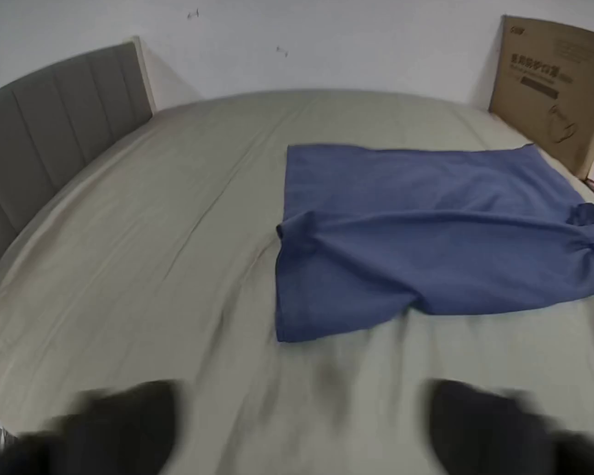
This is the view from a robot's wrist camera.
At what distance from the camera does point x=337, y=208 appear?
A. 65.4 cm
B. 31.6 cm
B. 31.6 cm

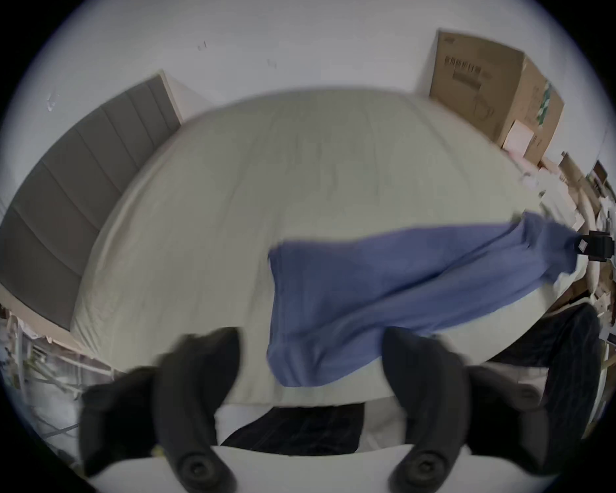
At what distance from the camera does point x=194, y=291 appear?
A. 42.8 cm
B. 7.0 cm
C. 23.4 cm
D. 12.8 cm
C. 23.4 cm

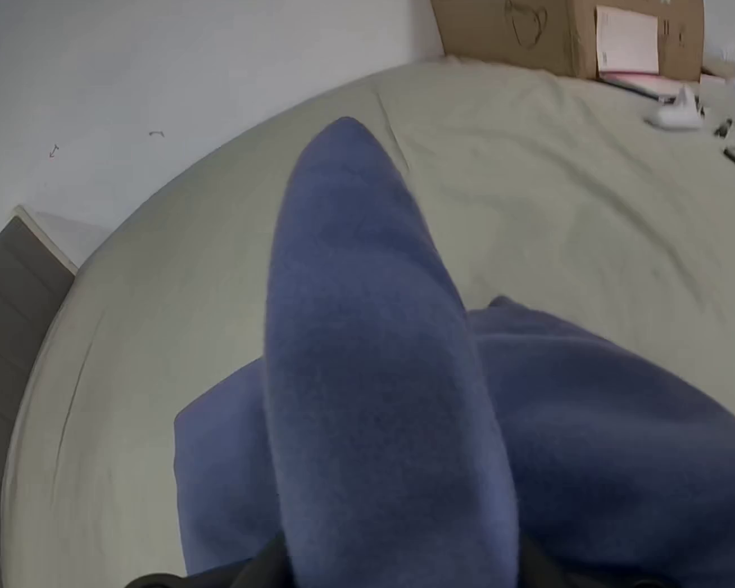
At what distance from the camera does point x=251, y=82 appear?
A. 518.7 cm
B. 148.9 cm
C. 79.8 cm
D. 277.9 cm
C. 79.8 cm

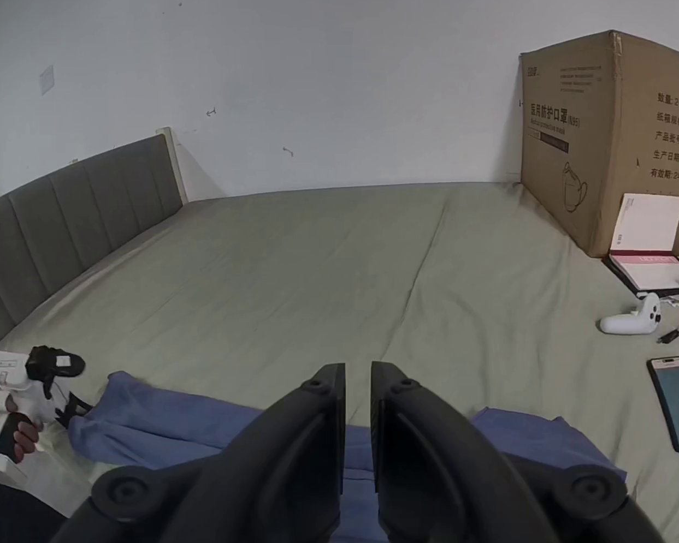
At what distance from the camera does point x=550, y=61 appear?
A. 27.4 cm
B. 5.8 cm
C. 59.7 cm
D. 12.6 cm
C. 59.7 cm

